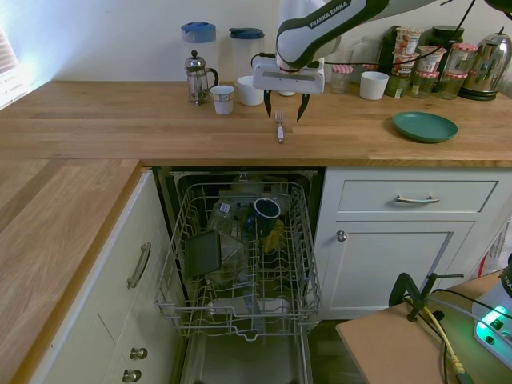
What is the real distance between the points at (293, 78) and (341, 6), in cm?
29.8
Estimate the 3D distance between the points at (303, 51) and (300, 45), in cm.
1.4
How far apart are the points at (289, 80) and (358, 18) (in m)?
0.32
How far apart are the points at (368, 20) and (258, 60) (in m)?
0.35
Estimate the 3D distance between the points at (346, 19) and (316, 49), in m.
0.08
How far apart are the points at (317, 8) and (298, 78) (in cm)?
18.6
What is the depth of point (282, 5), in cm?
72.7
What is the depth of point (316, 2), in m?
0.69
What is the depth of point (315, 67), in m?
0.81
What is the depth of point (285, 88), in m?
0.88
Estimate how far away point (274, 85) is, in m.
0.88
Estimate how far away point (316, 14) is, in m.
0.60
